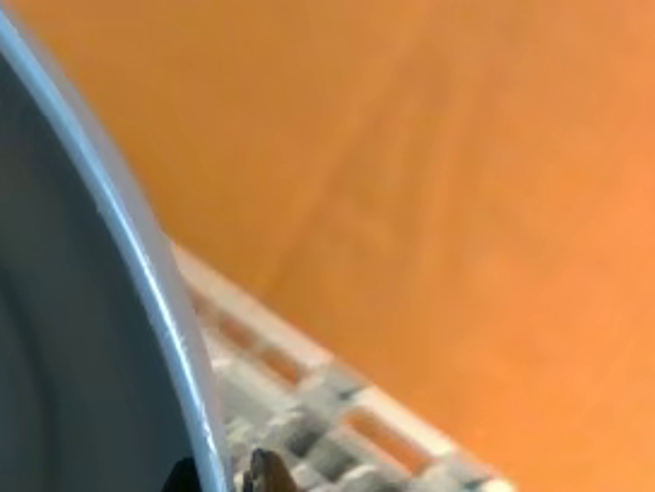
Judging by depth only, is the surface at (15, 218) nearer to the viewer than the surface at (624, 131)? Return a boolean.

True

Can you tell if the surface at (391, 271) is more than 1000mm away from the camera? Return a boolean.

False

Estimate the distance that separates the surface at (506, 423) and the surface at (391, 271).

148mm or so.

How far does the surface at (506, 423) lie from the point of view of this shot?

About 615mm from the camera.

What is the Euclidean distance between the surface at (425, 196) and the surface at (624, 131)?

128mm or so.

